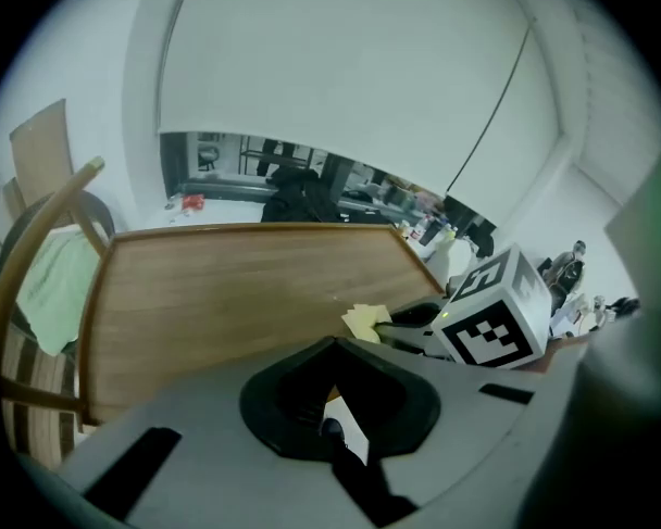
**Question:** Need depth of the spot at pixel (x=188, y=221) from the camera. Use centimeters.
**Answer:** 58.3 cm

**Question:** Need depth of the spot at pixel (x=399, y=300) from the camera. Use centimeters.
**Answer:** 29.6 cm

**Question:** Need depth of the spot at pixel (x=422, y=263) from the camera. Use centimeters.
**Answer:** 37.3 cm

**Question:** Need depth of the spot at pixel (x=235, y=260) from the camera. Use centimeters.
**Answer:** 23.4 cm

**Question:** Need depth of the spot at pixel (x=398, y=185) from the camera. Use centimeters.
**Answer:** 144.5 cm

